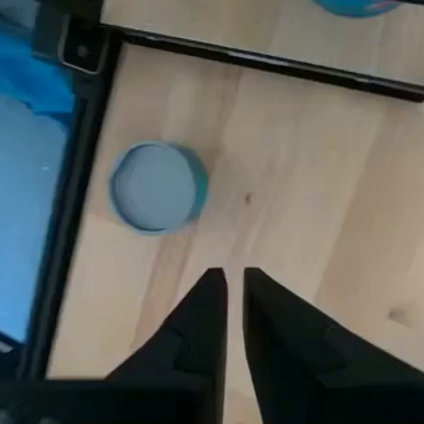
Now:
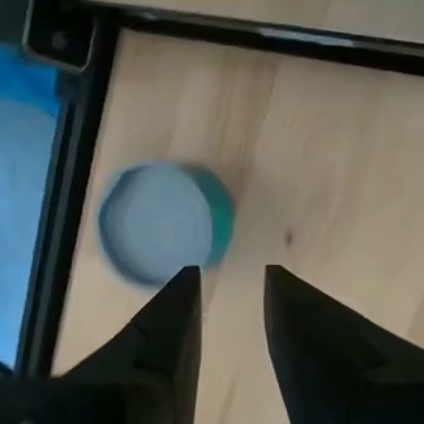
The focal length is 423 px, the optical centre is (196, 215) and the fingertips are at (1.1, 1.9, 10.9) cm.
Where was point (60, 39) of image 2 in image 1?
[83, 51]
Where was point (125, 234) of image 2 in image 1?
[129, 195]
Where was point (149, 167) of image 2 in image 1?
[149, 145]
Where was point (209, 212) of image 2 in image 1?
[192, 178]
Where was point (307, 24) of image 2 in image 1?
[259, 50]
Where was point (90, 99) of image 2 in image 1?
[100, 95]
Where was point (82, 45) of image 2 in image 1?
[96, 54]
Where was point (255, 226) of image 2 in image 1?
[224, 190]
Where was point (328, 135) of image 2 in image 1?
[274, 125]
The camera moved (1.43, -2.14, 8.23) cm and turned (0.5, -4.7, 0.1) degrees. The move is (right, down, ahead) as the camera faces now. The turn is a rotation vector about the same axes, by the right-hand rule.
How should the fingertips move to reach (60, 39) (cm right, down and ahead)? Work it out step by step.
Match in image 1: (83, 51)
Lens distortion: small
With the camera's turn undone = (83, 51) rotated by (-0.5, 4.7, -0.1) degrees = (119, 58)
Disparity in x = 119 - 60 = 59 px
Pixels from centre = 119 - 196 = -77 px
Depth = (focal length * move right - pixels from centre * move ahead) / disparity = (423 * 1.43 - (-77) * 8.23) / 59 = (604.89 - (-633.71)) / 59 = 1238.6 / 59 = 21.0 cm
Right of the camera = (x - centre x) * depth / focal length = (60 - 196) * 21.0 / 423 = -6.8 cm
Down from the camera = (y - centre y) * depth / focal length = (39 - 215) * 21.0 / 423 = -8.7 cm
From the fingertips = (right, down, depth) - fingertips = (-6.8, -8.7, 21.0) - (1.1, 1.9, 10.9) = (-7.9, -10.6, 10.1) cm
If I closed now, would that point be between the fingertips? no
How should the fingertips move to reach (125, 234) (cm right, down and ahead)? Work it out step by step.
Match in image 1: (129, 195)
Lens distortion: small
With the camera's turn undone = (129, 195) rotated by (-0.5, 4.7, -0.1) degrees = (164, 199)
Disparity in x = 164 - 125 = 39 px
Pixels from centre = 164 - 196 = -32 px
Depth = (focal length * move right - pixels from centre * move ahead) / disparity = (423 * 1.43 - (-32) * 8.23) / 39 = (604.89 - (-263.36)) / 39 = 868.25 / 39 = 22.3 cm
Right of the camera = (x - centre x) * depth / focal length = (125 - 196) * 22.3 / 423 = -3.7 cm
Down from the camera = (y - centre y) * depth / focal length = (234 - 215) * 22.3 / 423 = 1.0 cm
From the fingertips = (right, down, depth) - fingertips = (-3.7, 1.0, 22.3) - (1.1, 1.9, 10.9) = (-4.8, -0.9, 11.4) cm
If I closed now, would that point be between the fingertips? no
